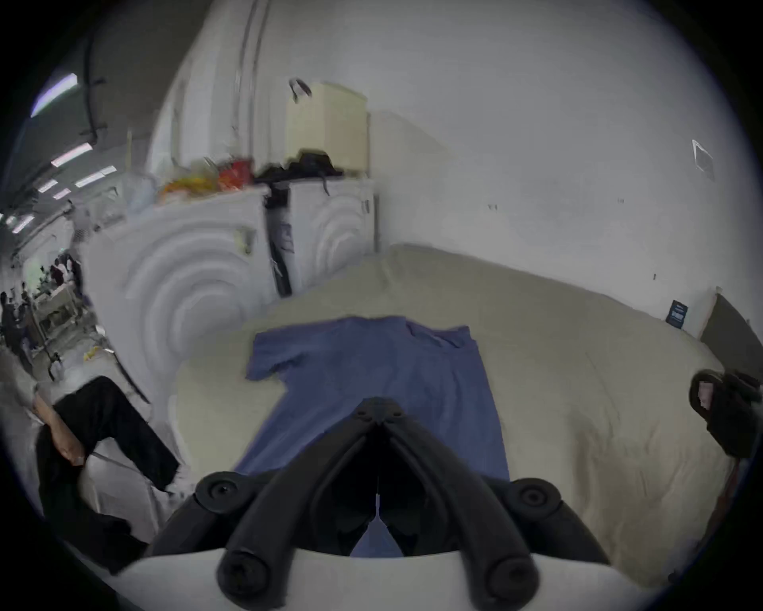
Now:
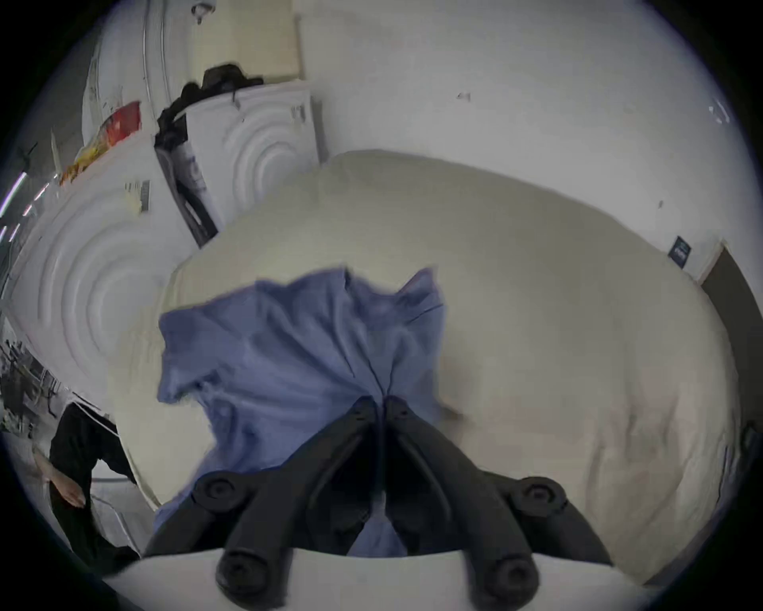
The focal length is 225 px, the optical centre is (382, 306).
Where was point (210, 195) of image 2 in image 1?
[294, 257]
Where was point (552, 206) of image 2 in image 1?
[559, 297]
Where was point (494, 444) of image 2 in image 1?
[516, 439]
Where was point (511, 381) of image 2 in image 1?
[524, 406]
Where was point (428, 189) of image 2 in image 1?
[466, 285]
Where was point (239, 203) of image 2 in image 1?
[314, 270]
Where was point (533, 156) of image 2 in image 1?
[547, 254]
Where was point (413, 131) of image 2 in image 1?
[453, 232]
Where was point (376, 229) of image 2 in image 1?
[435, 313]
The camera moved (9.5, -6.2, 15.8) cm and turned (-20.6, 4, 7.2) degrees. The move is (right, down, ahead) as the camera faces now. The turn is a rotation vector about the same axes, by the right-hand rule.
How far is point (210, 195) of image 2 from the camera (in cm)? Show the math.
Match in image 1: (294, 257)
Lens distortion: too large to triangulate
Depth ≈ 45.9 cm
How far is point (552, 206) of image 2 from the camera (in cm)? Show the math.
Match in image 1: (559, 297)
Lens distortion: too large to triangulate
Depth ≈ 50.7 cm
